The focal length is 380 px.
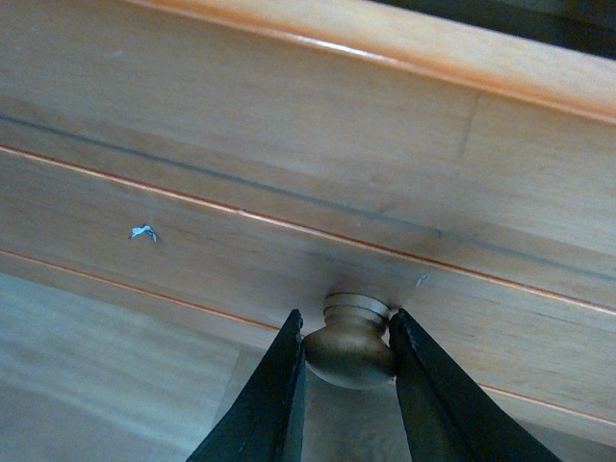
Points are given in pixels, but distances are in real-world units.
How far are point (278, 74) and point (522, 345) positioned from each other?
8.7cm

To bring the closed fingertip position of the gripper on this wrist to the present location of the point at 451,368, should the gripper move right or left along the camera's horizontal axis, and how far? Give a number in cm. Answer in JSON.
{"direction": "right", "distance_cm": 2.1}

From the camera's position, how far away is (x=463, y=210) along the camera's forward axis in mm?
64

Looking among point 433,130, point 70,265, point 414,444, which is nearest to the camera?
point 433,130

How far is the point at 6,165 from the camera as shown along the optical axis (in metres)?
0.083

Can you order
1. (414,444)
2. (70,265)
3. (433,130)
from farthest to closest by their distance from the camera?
(70,265)
(414,444)
(433,130)

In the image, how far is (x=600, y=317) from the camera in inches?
3.09

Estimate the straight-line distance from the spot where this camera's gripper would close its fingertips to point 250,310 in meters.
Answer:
0.034

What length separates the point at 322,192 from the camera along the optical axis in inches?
2.65

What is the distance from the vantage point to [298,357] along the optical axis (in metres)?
0.078

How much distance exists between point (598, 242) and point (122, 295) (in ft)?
0.492

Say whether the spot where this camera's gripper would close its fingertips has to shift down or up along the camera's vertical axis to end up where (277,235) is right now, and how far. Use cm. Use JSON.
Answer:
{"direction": "up", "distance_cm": 2.3}

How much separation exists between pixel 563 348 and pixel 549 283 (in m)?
0.031

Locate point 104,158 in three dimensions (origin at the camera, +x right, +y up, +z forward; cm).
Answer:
(-4.0, 1.5, 7.4)

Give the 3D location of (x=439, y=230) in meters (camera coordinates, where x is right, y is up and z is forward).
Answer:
(0.023, 0.001, 0.069)

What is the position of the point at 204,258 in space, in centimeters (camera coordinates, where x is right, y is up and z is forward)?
(-2.6, -0.6, 9.6)

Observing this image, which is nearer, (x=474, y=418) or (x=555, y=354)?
(x=474, y=418)

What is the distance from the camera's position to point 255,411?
0.064 m

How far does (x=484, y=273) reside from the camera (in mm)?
76

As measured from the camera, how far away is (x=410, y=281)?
8.6 cm

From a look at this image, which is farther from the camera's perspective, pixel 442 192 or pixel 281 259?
pixel 281 259

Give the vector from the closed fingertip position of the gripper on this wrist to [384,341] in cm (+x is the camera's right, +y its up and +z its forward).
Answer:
(1.1, -0.4, -0.5)

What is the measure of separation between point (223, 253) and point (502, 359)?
0.268ft

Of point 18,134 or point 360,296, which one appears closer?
point 18,134

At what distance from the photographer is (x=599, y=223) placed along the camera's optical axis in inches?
2.37

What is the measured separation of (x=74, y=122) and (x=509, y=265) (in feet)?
0.277

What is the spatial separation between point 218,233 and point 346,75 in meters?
0.045
